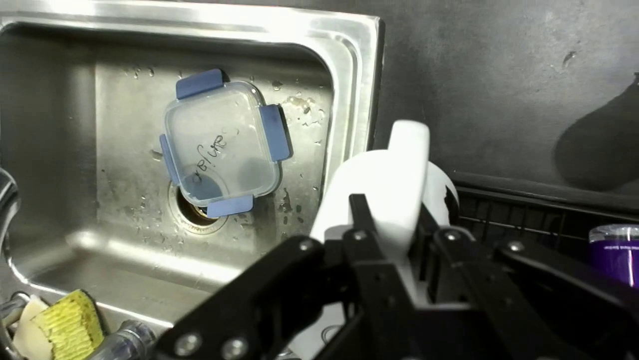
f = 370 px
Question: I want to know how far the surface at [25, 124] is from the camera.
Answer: It's roughly 0.536 m from the lens.

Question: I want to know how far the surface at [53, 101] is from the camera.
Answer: It's roughly 0.566 m from the lens.

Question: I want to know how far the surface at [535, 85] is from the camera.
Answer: It's roughly 0.326 m from the lens.

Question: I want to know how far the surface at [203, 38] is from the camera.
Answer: It's roughly 0.406 m from the lens.

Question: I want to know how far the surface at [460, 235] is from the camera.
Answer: It's roughly 0.126 m from the lens.

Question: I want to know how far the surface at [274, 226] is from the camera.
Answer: It's roughly 0.563 m from the lens.

